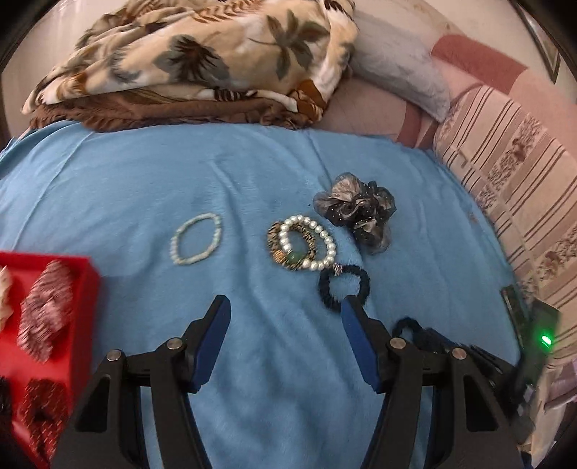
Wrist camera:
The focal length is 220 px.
Answer this for the image: the point at 417,323 closer to the camera than the point at 168,154?
[1] No
[2] Yes
2
Distance, the point at 133,277 to the point at 214,108?
[1] 185 millimetres
[2] 346 millimetres
2
which is deeper the point at 214,108 or the point at 250,265
[1] the point at 250,265
[2] the point at 214,108
2
Which of these is closer to the viewer: the point at 158,146 or the point at 133,277?
[1] the point at 158,146
[2] the point at 133,277
2
Estimate how far from the lens the point at 432,78 is.
[1] 593 millimetres
[2] 375 millimetres
2
Find the real distance, not the image one, between the point at 158,146 and the point at 250,265.
[1] 393 millimetres
[2] 123 millimetres
[3] 181 millimetres
[4] 267 millimetres
4
